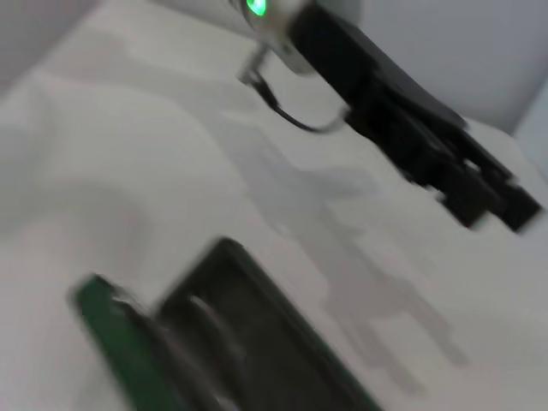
Is the gap between the camera and the point at (383, 384) smaller than 0.2 metres?
no
What is the distance between the camera and the point at (425, 71), in meters? Answer in a sentence.
The estimated depth of the point at (425, 71) from the camera is 0.742 metres.
Do you think the point at (455, 17) or the point at (18, 300) is closer to the camera? Answer in a sentence.
Of the two, the point at (455, 17) and the point at (18, 300), the one nearest the camera is the point at (18, 300).
please estimate depth for the point at (500, 151)
[meters] Answer in a sentence.
Along the camera's viewing axis, the point at (500, 151) is 0.729 metres out.
Now find how far the point at (425, 71) is from the point at (18, 300). [meters] Answer in a sentence.
The 3D distance between the point at (18, 300) and the point at (425, 71) comes to 0.621 metres.
How far is the point at (383, 384) to the point at (500, 151), in meters? Answer in a sentence.
The point at (500, 151) lies at a distance from the point at (383, 384) of about 0.493 metres.
